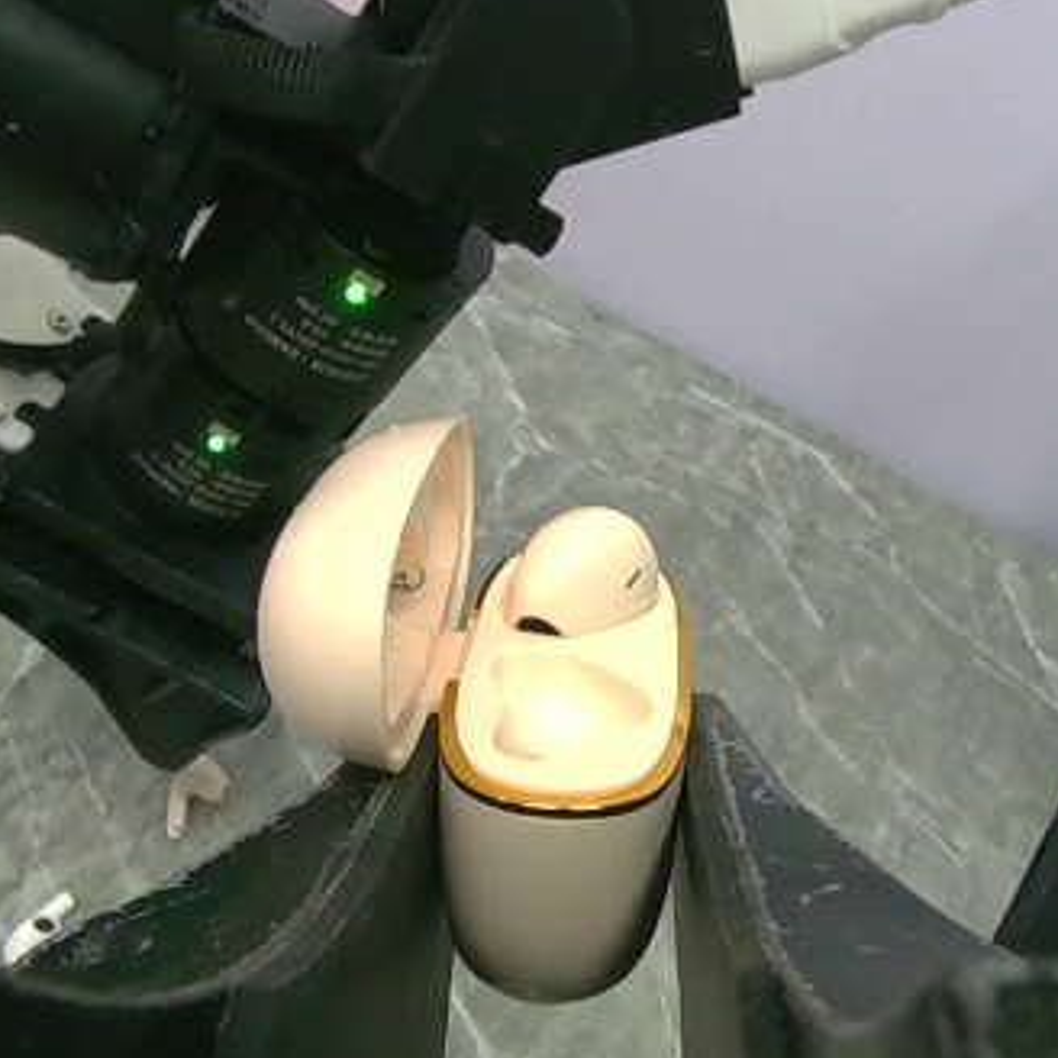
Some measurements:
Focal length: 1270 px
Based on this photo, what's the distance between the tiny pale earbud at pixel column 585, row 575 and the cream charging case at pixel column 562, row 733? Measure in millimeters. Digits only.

22

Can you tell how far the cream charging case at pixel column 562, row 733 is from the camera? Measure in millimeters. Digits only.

112

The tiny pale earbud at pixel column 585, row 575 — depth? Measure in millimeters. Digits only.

129

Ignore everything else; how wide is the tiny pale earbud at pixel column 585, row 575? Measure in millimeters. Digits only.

16

